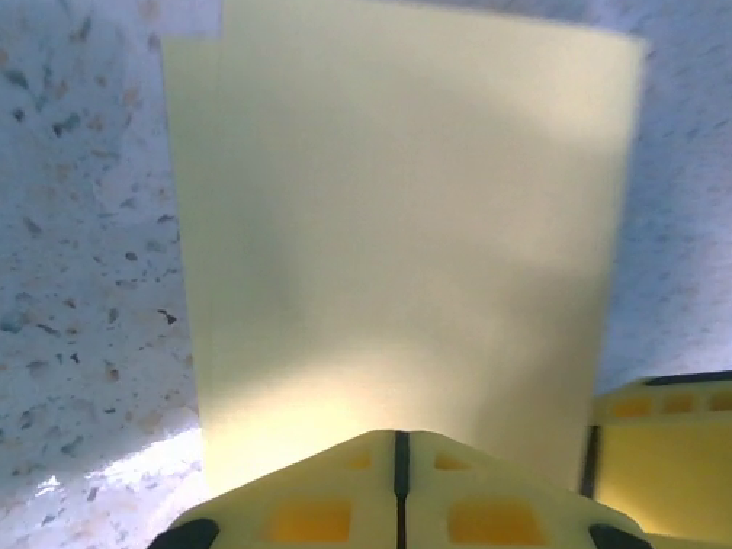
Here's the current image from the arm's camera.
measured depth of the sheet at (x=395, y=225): 11.5 cm
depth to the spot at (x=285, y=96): 9.7 cm
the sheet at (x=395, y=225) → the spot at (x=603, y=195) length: 5.8 cm
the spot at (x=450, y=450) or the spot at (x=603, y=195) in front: The spot at (x=450, y=450)
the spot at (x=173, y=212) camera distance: 9.3 cm
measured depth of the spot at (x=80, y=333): 9.1 cm
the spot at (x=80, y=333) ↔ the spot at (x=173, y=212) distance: 2.4 cm
